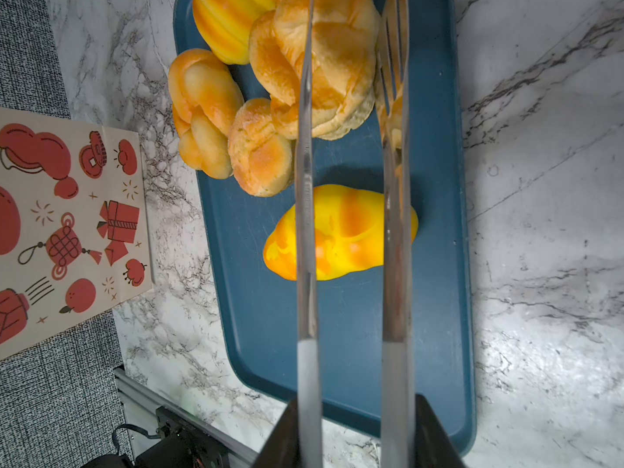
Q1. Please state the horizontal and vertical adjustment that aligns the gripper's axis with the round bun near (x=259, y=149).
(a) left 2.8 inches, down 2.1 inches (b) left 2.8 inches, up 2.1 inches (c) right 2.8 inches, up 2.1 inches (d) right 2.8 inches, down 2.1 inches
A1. (b)

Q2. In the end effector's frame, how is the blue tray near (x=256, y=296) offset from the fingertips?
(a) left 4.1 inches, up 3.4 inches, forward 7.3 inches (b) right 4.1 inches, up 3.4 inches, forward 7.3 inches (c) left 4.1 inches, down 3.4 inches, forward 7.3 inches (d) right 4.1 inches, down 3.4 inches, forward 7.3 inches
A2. (c)

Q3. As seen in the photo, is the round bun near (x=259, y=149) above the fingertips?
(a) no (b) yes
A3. (b)

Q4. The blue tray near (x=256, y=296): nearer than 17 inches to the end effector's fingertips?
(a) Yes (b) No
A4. (a)

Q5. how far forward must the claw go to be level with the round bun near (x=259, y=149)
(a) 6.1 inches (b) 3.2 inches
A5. (a)

